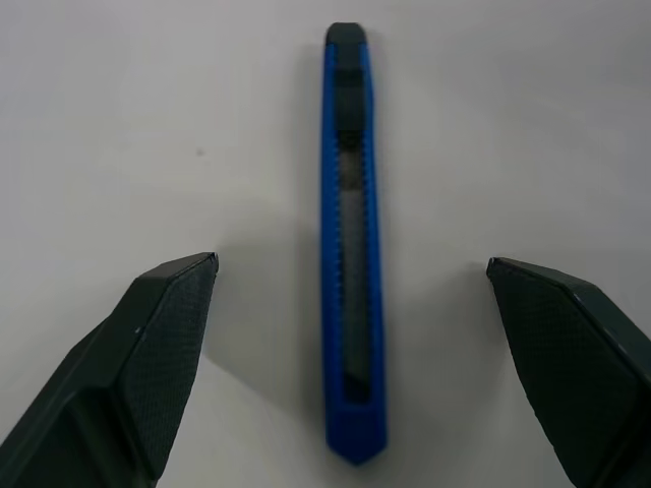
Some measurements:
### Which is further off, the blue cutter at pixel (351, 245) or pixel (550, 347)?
That's the blue cutter at pixel (351, 245).

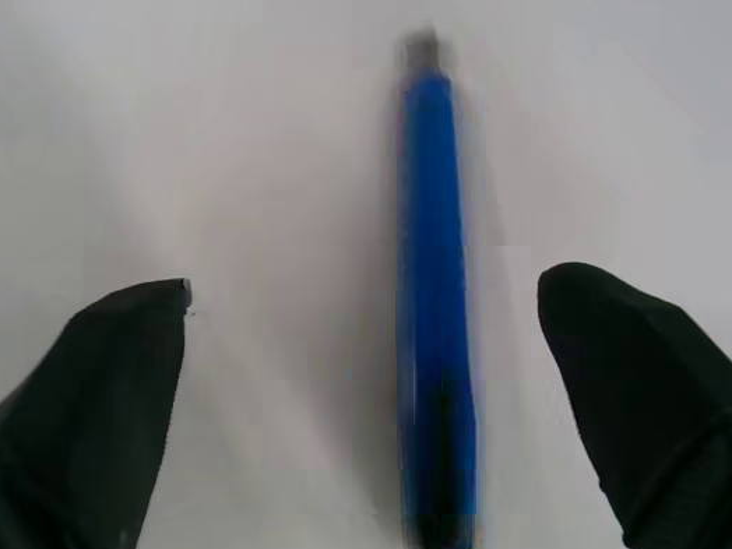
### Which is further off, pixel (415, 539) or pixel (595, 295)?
That's pixel (415, 539).

